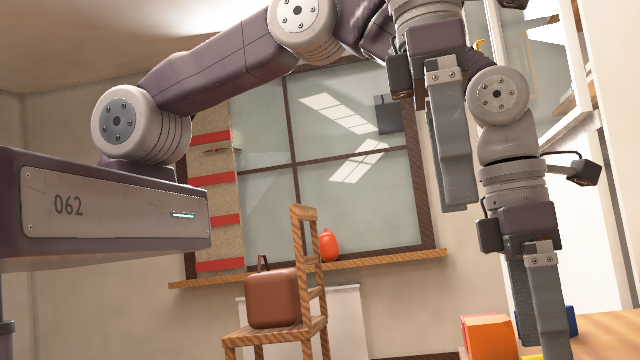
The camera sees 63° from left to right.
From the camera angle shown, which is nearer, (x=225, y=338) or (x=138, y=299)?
(x=225, y=338)

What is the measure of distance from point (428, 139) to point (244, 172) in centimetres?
148.9

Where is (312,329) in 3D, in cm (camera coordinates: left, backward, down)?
(4.1, -285.7, 81.6)

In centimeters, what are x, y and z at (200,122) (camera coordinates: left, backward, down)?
(97.9, -428.7, -47.1)

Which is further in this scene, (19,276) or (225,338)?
(19,276)

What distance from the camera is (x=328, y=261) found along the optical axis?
395.3 centimetres

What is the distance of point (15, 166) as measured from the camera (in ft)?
1.230

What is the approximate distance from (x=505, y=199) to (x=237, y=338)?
2.575m

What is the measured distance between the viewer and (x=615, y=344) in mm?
626

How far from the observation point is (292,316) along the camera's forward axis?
9.674ft

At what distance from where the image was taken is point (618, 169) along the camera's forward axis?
1.004 metres

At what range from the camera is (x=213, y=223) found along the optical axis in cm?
415.3

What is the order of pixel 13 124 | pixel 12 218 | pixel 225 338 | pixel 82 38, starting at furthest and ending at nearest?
pixel 13 124 > pixel 82 38 > pixel 225 338 > pixel 12 218

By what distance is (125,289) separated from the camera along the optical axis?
4.424m

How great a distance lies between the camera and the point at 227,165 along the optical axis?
420.0cm

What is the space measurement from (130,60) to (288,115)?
4.616ft

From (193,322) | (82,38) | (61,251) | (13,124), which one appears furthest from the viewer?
(13,124)

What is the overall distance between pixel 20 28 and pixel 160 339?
257.1cm

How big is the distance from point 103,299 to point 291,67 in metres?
4.333

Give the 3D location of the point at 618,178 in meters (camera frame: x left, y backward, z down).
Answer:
(-0.572, -1.003, -0.003)

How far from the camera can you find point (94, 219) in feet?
1.488

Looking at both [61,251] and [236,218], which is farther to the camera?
[236,218]

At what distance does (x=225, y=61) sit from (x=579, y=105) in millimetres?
760
